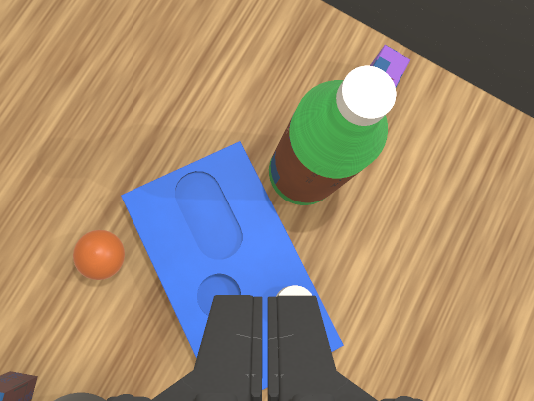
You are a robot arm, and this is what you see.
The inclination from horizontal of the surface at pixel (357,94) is 0 deg.
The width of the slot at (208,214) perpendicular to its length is 4 centimeters.
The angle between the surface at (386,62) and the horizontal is 0 deg.
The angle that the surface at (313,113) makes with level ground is 65 deg.
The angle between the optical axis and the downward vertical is 12 deg.
